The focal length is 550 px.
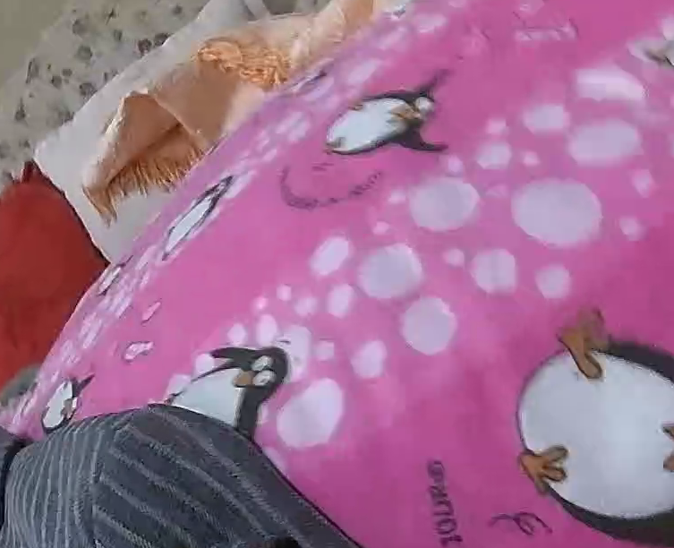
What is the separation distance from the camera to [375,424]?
0.114m

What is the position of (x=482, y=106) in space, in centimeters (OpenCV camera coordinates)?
(4.6, -5.3, 16.2)

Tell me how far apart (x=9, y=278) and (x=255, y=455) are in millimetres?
786

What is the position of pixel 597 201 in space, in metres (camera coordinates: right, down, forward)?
(0.058, -0.019, 0.114)

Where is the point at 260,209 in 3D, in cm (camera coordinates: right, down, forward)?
(-2.8, -2.5, 21.0)

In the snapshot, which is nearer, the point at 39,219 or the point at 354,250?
the point at 354,250

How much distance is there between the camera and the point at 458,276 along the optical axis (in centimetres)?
12.6

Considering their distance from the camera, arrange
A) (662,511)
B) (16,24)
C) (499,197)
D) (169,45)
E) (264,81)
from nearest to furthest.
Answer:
(662,511) → (499,197) → (264,81) → (169,45) → (16,24)

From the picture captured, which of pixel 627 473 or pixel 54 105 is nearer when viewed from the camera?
pixel 627 473

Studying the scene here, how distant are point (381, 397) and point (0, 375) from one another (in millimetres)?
845

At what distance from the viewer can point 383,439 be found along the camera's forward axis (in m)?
0.111

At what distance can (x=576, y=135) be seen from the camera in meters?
0.130

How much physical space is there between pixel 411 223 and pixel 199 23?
64.3cm

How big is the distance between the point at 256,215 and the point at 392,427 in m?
0.118

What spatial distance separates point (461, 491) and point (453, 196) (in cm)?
7.7

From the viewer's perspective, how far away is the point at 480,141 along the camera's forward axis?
153mm

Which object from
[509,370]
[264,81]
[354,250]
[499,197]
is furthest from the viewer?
[264,81]

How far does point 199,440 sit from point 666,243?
0.118m

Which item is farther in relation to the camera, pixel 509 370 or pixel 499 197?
pixel 499 197

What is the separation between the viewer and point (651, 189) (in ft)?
0.351

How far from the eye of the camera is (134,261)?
0.318 m

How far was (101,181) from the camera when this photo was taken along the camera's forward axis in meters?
0.615

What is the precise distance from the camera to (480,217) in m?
0.133
